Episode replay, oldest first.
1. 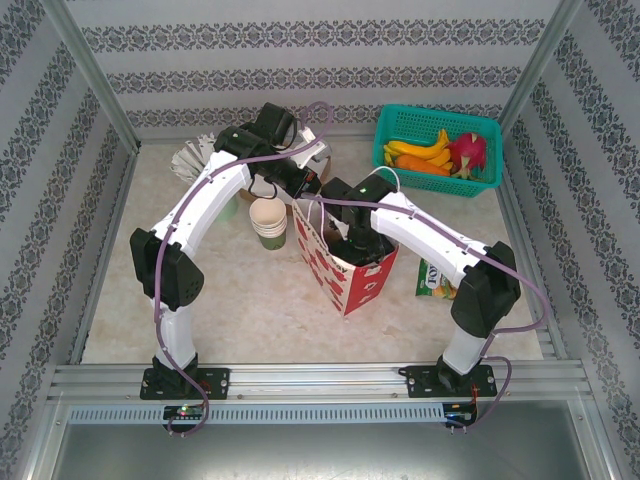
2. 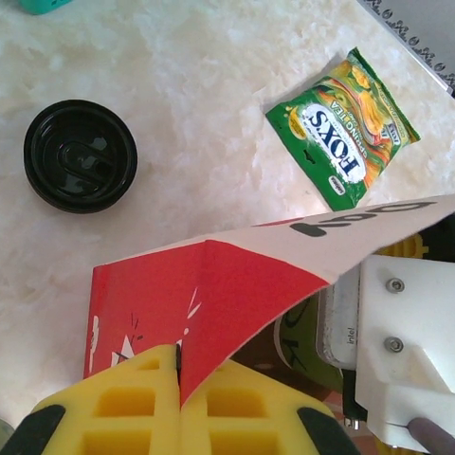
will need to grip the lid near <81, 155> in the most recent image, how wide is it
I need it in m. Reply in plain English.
To fit around the lid near <81, 155> in the most recent image, the fingers should spread 0.089 m.
